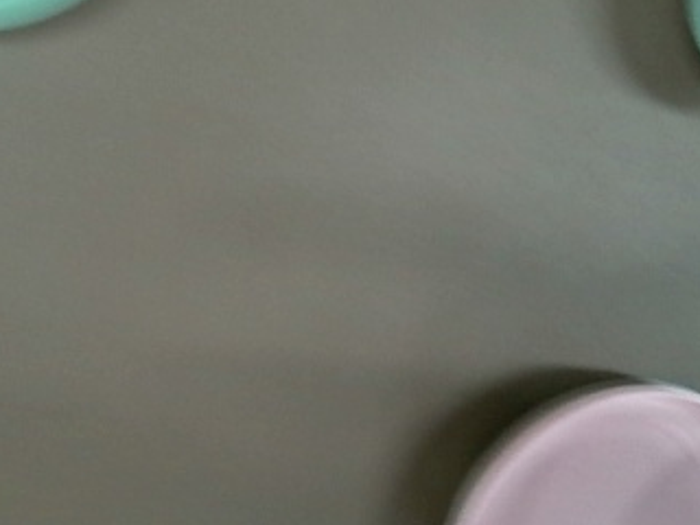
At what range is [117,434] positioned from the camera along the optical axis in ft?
1.353

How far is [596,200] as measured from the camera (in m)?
0.455

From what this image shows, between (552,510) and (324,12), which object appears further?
(552,510)

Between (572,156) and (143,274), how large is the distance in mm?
225

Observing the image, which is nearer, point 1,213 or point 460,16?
point 1,213

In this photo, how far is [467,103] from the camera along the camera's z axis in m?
0.429

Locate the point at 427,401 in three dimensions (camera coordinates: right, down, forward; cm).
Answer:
(4.0, 7.3, 45.1)

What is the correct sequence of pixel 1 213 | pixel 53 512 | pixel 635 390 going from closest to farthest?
1. pixel 1 213
2. pixel 53 512
3. pixel 635 390

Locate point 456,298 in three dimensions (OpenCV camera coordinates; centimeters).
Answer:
(5.4, 1.9, 44.5)

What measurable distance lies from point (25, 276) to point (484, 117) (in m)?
0.238

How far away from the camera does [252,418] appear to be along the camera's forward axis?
429mm

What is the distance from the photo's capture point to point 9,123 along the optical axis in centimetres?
37.6

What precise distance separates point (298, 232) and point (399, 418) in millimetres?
113

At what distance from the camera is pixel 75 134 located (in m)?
0.384

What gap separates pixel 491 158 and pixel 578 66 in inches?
2.51

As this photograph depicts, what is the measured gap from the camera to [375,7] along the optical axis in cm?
40.9

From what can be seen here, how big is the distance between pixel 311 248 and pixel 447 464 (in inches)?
5.53

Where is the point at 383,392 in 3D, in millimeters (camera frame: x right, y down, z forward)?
(17, 68, 444)

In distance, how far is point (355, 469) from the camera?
0.448 metres

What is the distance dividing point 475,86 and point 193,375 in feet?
0.657

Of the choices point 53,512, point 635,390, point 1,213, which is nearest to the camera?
point 1,213

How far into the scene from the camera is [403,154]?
42.5 centimetres

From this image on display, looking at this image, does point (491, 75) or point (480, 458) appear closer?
point (491, 75)
